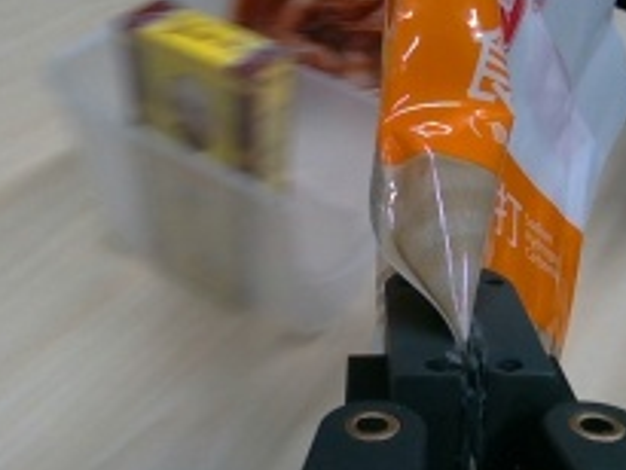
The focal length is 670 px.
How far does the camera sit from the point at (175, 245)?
293 mm.
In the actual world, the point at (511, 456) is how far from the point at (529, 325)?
19 mm.
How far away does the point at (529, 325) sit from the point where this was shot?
88 mm.
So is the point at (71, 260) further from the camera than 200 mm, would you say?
Yes.
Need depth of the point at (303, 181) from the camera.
385 mm.
